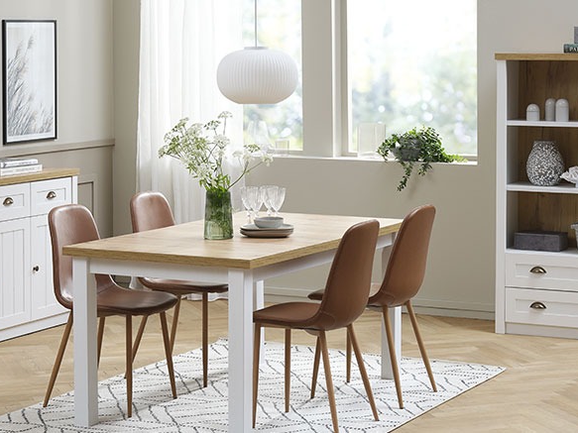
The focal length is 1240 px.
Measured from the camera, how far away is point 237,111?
7.72 metres

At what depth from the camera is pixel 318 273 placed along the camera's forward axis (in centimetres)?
763

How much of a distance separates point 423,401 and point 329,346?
47.1 inches

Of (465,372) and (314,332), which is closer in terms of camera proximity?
(314,332)

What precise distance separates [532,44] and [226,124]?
1.99 meters

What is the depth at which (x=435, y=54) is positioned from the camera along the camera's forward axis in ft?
24.0

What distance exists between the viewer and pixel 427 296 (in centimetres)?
732

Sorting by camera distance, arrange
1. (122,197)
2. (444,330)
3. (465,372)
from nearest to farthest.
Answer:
(465,372)
(444,330)
(122,197)

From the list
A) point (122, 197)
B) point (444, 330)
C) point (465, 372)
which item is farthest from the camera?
point (122, 197)

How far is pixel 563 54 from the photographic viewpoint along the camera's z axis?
6.37 metres

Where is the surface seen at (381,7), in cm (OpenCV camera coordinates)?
(55, -125, 741)

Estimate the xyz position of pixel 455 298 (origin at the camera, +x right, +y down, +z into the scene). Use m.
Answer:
(0.97, 0.48, 7.25)

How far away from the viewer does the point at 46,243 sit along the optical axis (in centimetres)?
676

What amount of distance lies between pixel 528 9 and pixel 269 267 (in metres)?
2.85

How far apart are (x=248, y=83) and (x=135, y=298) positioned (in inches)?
41.7

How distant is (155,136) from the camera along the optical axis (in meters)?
7.85

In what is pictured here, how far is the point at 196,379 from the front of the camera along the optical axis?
5653mm

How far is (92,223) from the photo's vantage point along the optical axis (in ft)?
17.5

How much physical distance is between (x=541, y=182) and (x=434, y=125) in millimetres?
949

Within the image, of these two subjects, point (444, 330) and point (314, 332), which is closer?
point (314, 332)

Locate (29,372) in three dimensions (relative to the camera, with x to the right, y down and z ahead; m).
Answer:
(-1.23, 0.74, 5.84)

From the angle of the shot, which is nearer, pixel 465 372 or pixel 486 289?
pixel 465 372

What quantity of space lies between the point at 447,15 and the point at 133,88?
212 centimetres
